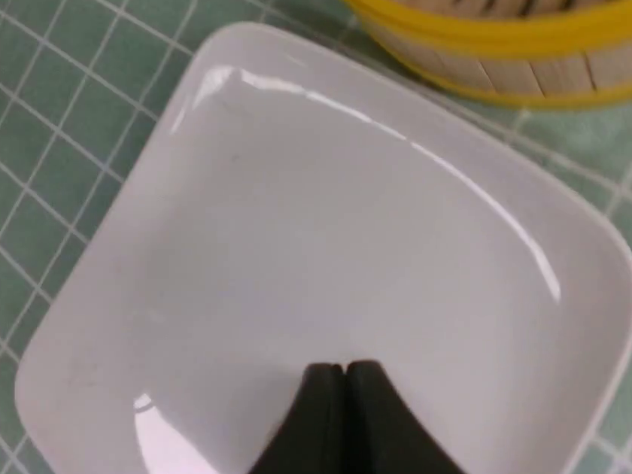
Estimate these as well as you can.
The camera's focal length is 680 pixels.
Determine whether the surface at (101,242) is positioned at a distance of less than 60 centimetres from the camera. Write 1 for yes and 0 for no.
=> 1
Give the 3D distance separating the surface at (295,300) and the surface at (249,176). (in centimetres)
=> Best guess: 7.1 centimetres.
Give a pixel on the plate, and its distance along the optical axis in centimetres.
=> (310,254), 33.3 centimetres
